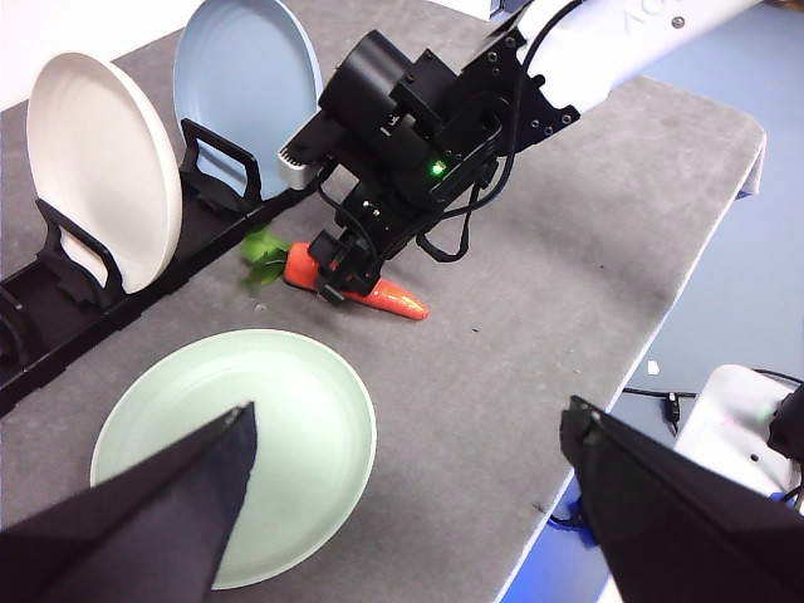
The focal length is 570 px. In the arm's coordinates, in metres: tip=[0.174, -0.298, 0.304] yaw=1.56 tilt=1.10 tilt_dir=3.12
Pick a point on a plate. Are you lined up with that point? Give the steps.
Plate: pixel (302, 446)
Where the gripper would land if it went straight down: below the picture
Gap right in the picture ≈ -0.078 m
Gap up in the picture ≈ 0.145 m
Picture right, in the arm's axes = (cos(yaw), sin(yaw)) = (cos(1.56), sin(1.56)) = (0.011, 1.000)
Picture up, in the arm's axes = (-sin(yaw), cos(yaw)) = (-1.000, 0.011)
Move = gap right · picture right + gap up · picture up = -0.078 · (0.011, 1.000) + 0.145 · (-1.000, 0.011) = (-0.146, -0.076) m
Goal = tip + move = (0.174, -0.298) + (-0.146, -0.076) = (0.028, -0.374) m
Distance to move = √((-0.146)² + (-0.076)²) = 0.165 m
Lined up (within 0.02 m)? 0.165 ≥ 0.02, so no
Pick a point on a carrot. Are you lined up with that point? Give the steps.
Carrot: pixel (395, 299)
Where the gripper would land if it went straight down: below the picture
Gap right in the picture ≈ -0.008 m
Gap up in the picture ≈ 0.279 m
Picture right, in the arm's axes = (cos(yaw), sin(yaw)) = (cos(1.56), sin(1.56)) = (0.011, 1.000)
Picture up, in the arm's axes = (-sin(yaw), cos(yaw)) = (-1.000, 0.011)
Move = gap right · picture right + gap up · picture up = -0.008 · (0.011, 1.000) + 0.279 · (-1.000, 0.011) = (-0.279, -0.005) m
Goal = tip + move = (0.174, -0.298) + (-0.279, -0.005) = (-0.105, -0.303) m
Distance to move = √((-0.279)² + (-0.005)²) = 0.279 m
Lined up (within 0.02 m)? 0.279 ≥ 0.02, so no
